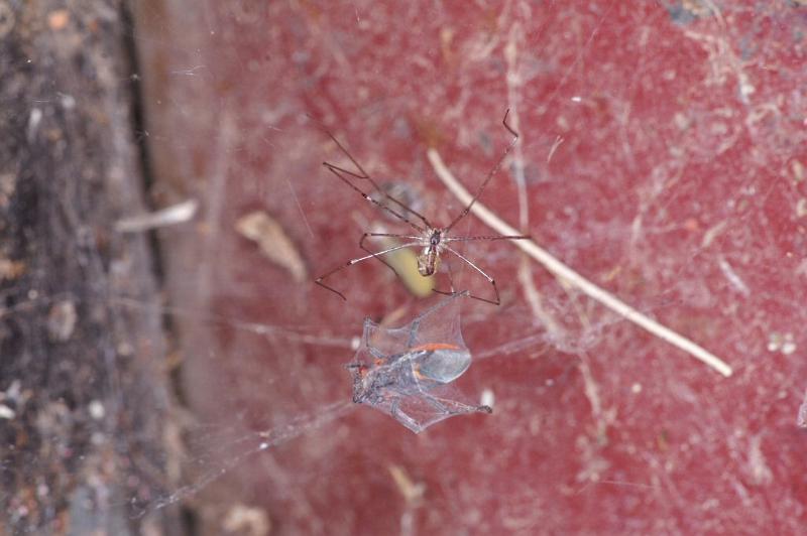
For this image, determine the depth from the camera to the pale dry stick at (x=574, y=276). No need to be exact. 10 cm
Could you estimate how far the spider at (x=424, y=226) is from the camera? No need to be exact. 10 cm
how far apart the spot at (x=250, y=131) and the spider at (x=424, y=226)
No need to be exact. 2 cm
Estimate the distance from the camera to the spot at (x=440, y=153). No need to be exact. 10 cm
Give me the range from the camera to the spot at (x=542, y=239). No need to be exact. 10 cm
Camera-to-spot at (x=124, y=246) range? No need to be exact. 12 cm
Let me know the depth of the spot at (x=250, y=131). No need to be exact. 11 cm
